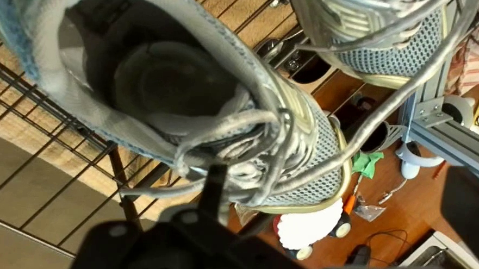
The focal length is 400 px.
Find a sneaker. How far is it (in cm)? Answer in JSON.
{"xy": [143, 66], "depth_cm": 20.7}
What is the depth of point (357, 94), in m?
0.74
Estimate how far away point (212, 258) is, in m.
0.09
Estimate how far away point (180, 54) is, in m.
0.21
